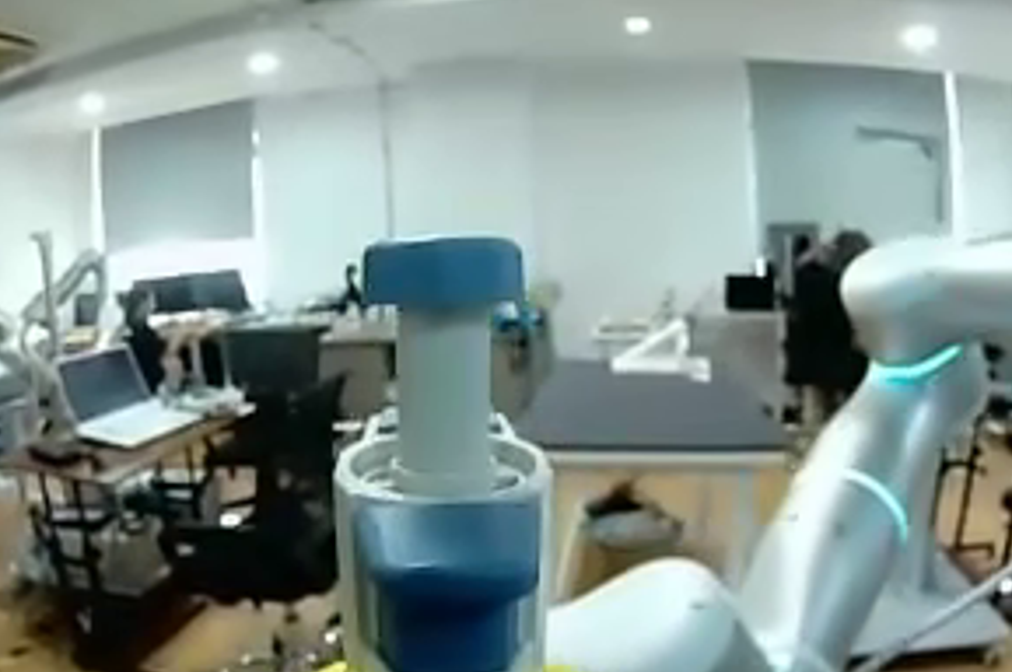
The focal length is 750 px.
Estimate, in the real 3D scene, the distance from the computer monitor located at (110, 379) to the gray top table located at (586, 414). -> 153.2 centimetres or so.
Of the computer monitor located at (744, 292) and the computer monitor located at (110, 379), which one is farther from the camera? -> My answer is the computer monitor located at (744, 292).
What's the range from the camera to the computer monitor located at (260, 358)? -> Maybe 381.4 centimetres.
